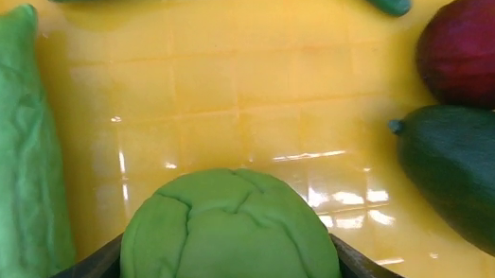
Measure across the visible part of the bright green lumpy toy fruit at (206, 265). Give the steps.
Physical size ≈ 5.4 cm
Opposite edges: (121, 265), (339, 265)
Apparent size = 339 − 121 = 218 px
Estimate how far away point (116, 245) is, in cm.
12.2
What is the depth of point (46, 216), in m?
0.15
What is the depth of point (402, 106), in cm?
19.2
